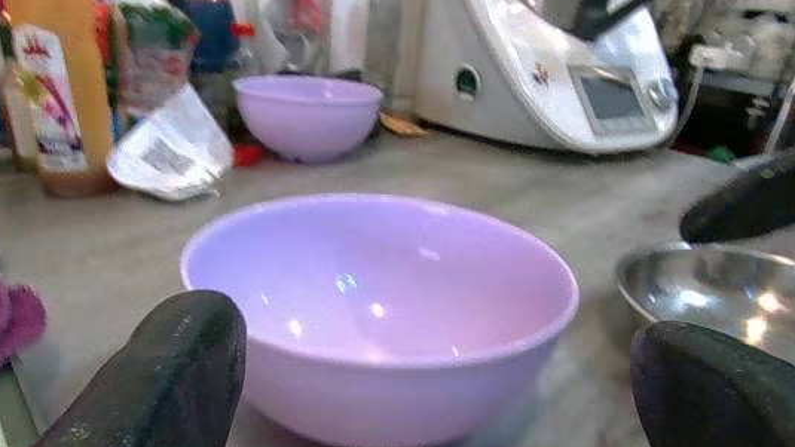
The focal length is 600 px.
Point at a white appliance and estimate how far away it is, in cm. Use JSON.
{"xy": [503, 74], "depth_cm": 63.1}
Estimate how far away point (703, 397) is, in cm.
8.0
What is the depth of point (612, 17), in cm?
68.4
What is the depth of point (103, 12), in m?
0.453
